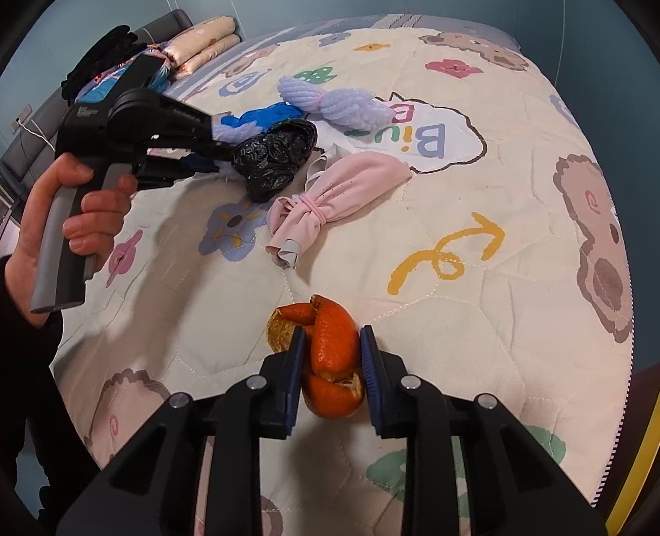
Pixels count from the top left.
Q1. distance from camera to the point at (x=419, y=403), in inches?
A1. The distance from the camera to the point at (x=419, y=403) comes out to 2.6 inches.

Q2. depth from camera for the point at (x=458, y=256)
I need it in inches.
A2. Looking through the camera, the point at (x=458, y=256) is about 5.6 inches away.

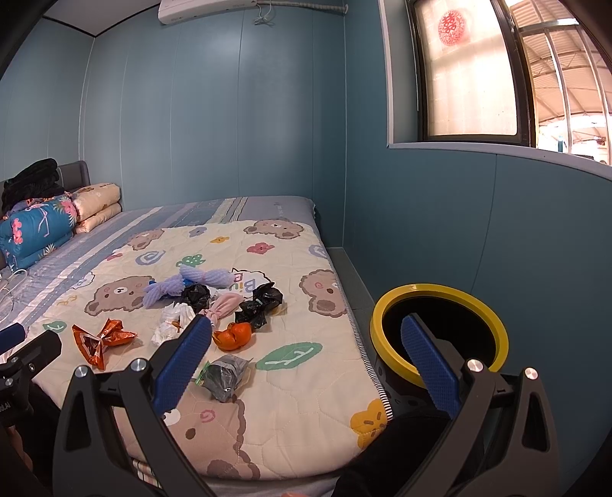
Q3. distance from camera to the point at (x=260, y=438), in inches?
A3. The distance from the camera to the point at (x=260, y=438) comes out to 7.8 inches.

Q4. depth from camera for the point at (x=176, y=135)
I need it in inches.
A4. Looking through the camera, the point at (x=176, y=135) is about 62.1 inches away.

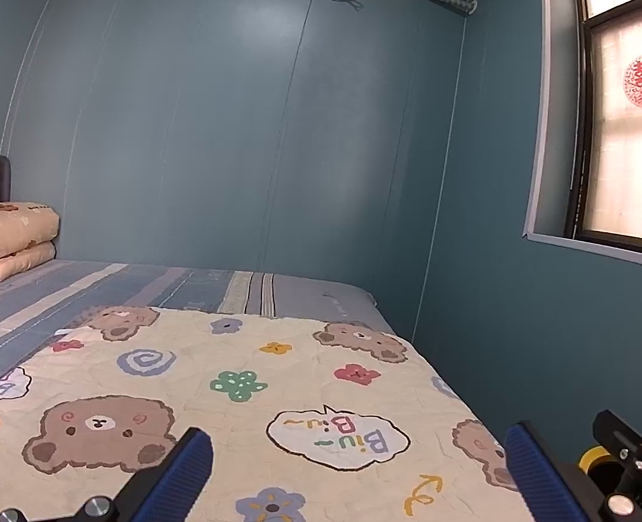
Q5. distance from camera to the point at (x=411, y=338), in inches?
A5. The distance from the camera to the point at (x=411, y=338) comes out to 76.4 inches.

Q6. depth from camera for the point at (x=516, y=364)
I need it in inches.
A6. Looking through the camera, the point at (x=516, y=364) is about 39.2 inches away.

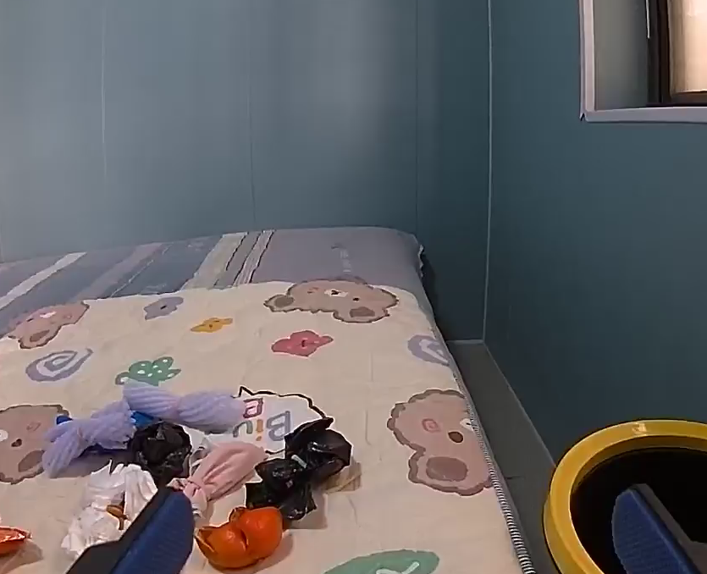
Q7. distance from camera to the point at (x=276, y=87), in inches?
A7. The distance from the camera to the point at (x=276, y=87) comes out to 70.0 inches.

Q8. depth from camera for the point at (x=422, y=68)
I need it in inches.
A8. Looking through the camera, the point at (x=422, y=68) is about 68.8 inches away.

